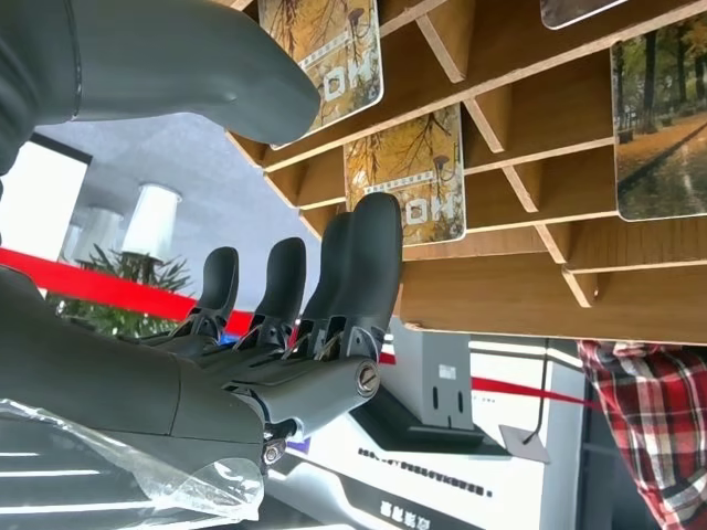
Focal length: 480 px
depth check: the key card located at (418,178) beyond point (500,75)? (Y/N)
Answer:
Y
